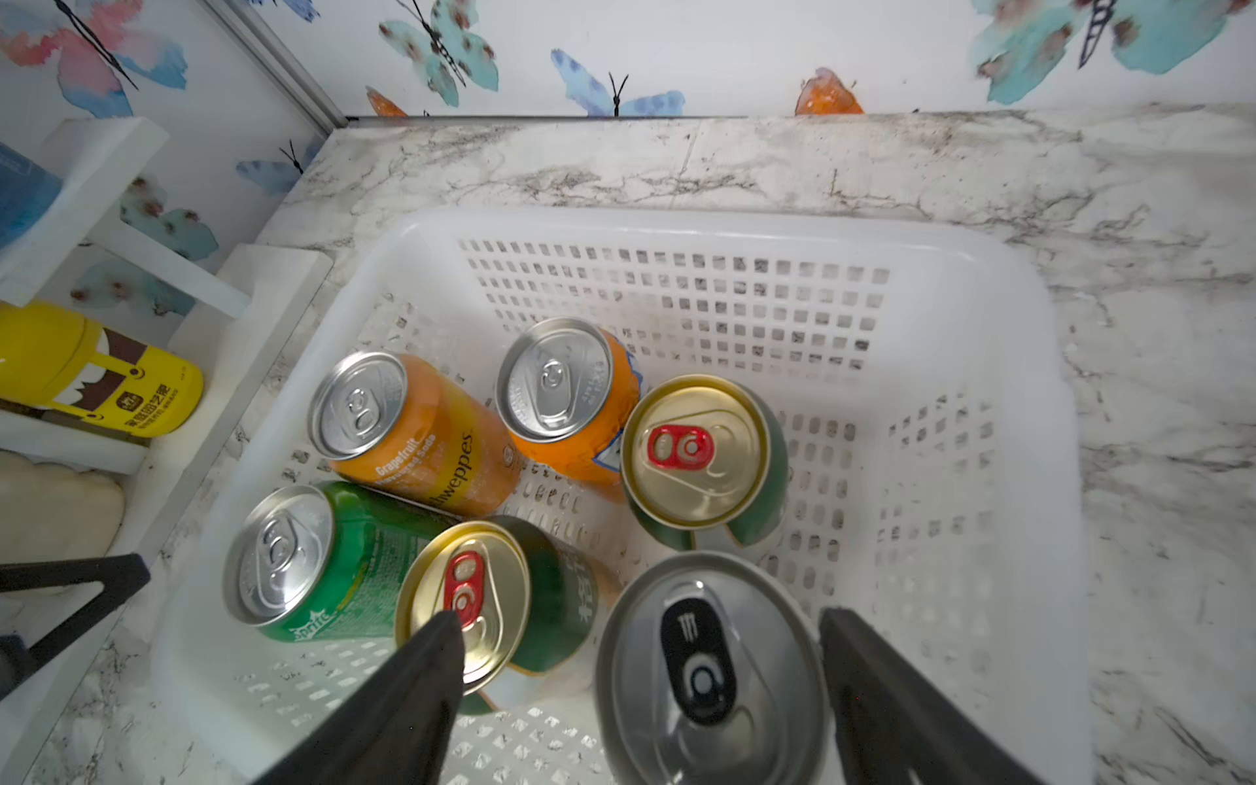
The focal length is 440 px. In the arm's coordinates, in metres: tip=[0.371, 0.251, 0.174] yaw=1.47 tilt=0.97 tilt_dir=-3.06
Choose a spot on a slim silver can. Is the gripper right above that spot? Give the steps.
Slim silver can: at (708, 665)
Going straight down, the gripper lands at: (646, 640)
Offset right in the image ≈ 0.015 m
Offset up in the image ≈ -0.005 m
Image right, in the arm's axes = (cos(yaw), sin(yaw)) = (cos(1.47), sin(1.47)) = (0.101, 0.995)
Image up, in the arm's axes = (-sin(yaw), cos(yaw)) = (-0.995, 0.101)
Move = offset right × image right + offset up × image up = 0.015 × (0.101, 0.995) + (-0.005) × (-0.995, 0.101) = (0.006, 0.014) m
New position = tip + move = (0.371, 0.251) + (0.006, 0.014) = (0.377, 0.265) m
Distance to move = √(0.006² + 0.014²) = 0.015 m
Lined up (within 0.02 m)? 0.015 < 0.02, so yes
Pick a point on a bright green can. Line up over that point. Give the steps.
Bright green can: at (305, 562)
Going straight down, the gripper lands at: (646, 640)
Offset right in the image ≈ -0.153 m
Offset up in the image ≈ 0.025 m
Image right, in the arm's axes = (cos(yaw), sin(yaw)) = (cos(1.47), sin(1.47)) = (0.101, 0.995)
Image up, in the arm's axes = (-sin(yaw), cos(yaw)) = (-0.995, 0.101)
Move = offset right × image right + offset up × image up = -0.153 × (0.101, 0.995) + 0.025 × (-0.995, 0.101) = (-0.040, -0.150) m
New position = tip + move = (0.371, 0.251) + (-0.040, -0.150) = (0.331, 0.101) m
Distance to move = √((-0.040)² + (-0.150)²) = 0.155 m
Already lined up (within 0.02 m)? 0.155 ≥ 0.02, so no
